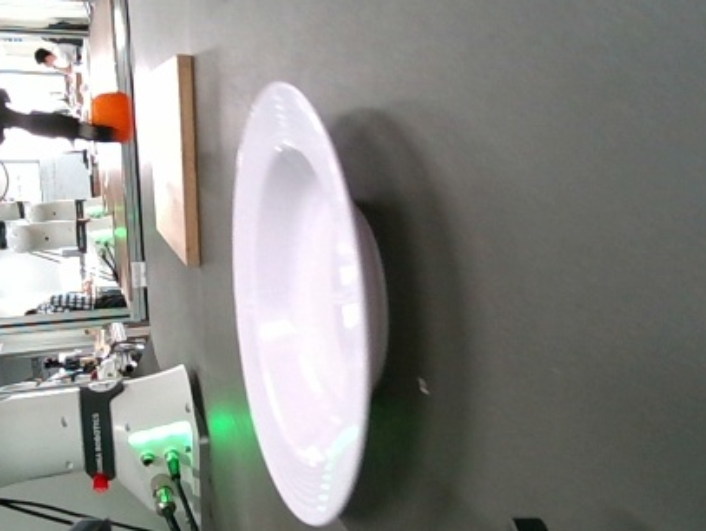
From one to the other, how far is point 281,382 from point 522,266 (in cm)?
21.4

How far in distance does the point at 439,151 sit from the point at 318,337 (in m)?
0.142

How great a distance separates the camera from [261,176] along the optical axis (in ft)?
1.248

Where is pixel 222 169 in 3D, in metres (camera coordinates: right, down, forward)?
(-0.119, -0.087, 0.616)

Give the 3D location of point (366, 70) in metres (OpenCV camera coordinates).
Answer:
(0.006, -0.088, 0.311)

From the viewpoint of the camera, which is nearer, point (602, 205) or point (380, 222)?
point (602, 205)

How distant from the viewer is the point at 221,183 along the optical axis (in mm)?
629

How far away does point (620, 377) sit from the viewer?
174mm

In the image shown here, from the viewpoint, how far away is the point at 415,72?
26.9cm

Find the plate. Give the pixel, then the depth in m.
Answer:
(302, 302), 0.380 m

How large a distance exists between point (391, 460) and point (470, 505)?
6.8 cm

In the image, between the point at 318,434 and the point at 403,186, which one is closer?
the point at 403,186

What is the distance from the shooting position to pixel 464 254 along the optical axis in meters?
0.242

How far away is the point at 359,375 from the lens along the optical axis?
0.796 ft

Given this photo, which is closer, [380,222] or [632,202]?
[632,202]

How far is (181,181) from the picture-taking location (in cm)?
76.7

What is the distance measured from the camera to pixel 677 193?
0.512 ft

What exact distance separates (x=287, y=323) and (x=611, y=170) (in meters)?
0.251
